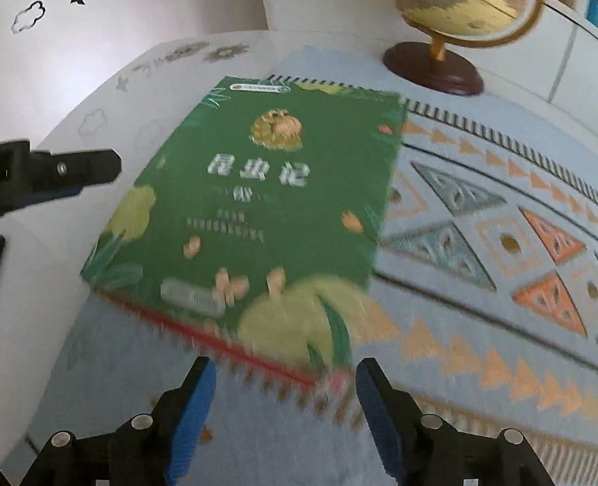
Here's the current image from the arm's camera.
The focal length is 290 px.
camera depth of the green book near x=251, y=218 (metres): 0.159
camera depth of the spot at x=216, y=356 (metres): 0.153
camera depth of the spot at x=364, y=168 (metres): 0.173
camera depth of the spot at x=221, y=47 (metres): 0.421
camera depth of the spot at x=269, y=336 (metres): 0.126
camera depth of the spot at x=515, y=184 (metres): 0.207
